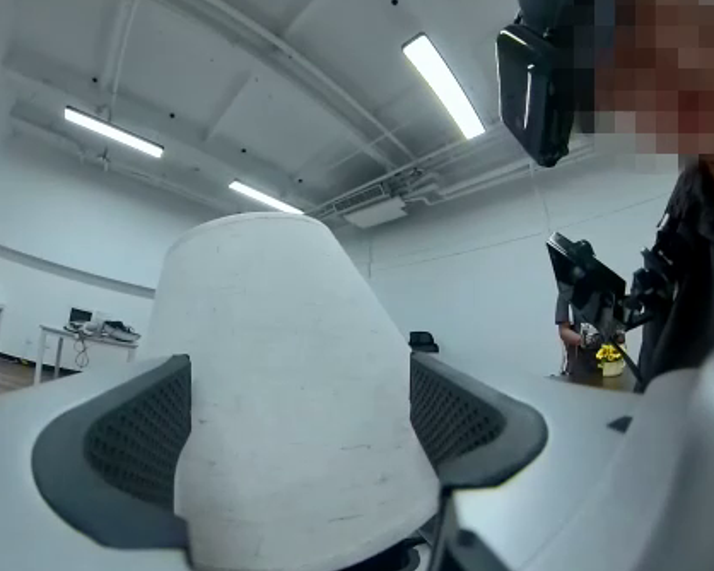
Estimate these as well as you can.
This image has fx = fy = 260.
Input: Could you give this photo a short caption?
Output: Gripper holding a white tapered object
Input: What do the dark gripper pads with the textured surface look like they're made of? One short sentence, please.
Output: They look like they're made of black rubber or plastic.
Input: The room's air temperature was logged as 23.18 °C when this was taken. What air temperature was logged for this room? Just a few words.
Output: 23.18 °C
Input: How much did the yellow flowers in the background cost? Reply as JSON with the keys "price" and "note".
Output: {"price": null, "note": "The price can't be told from the photo."}
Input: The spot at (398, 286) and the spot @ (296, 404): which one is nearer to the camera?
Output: the spot @ (296, 404)
